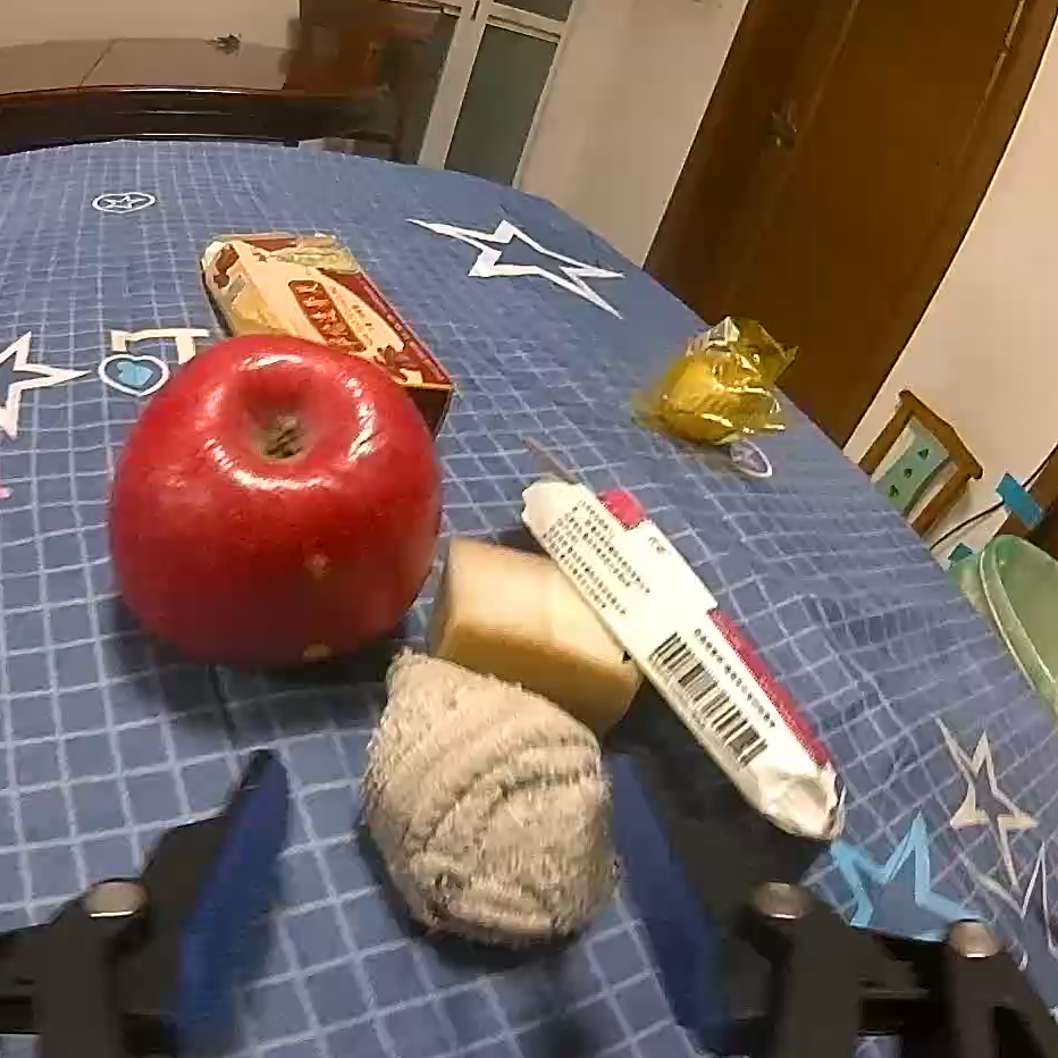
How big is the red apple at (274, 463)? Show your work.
Physical size ≈ 7.1 cm
Edge pixels: (274, 337), (274, 664)
Apparent size = 664 − 337 = 327 px
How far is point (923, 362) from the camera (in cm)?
117.9
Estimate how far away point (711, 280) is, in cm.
192.3
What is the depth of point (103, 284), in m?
0.274
